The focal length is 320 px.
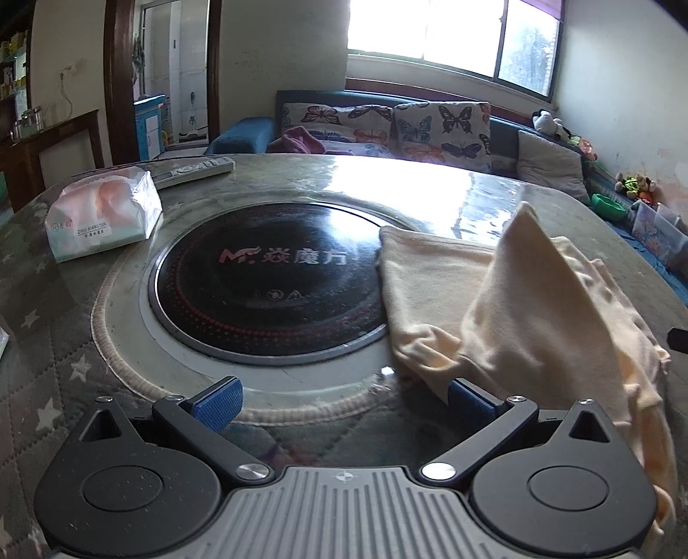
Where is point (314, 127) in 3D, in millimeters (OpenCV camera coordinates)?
(-164, -927, 1510)

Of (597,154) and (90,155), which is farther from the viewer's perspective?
(597,154)

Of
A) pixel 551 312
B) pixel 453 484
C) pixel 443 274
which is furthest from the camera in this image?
pixel 443 274

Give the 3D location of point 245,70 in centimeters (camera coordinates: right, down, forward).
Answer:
(-59.2, -137.9, 146.5)

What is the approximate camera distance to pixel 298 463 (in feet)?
0.438

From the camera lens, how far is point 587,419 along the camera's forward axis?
0.070 metres

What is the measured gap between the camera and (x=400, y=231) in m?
0.287

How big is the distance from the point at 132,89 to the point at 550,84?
3586 mm

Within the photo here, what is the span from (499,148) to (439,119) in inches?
19.65

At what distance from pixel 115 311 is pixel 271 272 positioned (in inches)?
5.16

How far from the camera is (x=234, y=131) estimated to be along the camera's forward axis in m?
1.205

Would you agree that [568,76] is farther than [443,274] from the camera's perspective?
Yes

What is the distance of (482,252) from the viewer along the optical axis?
28.1cm

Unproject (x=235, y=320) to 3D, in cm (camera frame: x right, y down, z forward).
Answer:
(-7.4, 1.3, 20.7)

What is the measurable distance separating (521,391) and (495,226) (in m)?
0.265

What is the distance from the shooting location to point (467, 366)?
0.151 meters

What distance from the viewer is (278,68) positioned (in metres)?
1.489

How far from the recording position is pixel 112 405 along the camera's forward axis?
75mm

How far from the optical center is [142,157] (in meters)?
2.326

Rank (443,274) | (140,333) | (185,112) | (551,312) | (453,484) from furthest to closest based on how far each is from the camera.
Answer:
(185,112)
(443,274)
(140,333)
(551,312)
(453,484)

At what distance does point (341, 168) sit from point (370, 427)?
40.9cm

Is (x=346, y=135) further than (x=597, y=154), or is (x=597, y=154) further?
(x=597, y=154)

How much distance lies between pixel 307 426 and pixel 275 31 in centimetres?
205.9
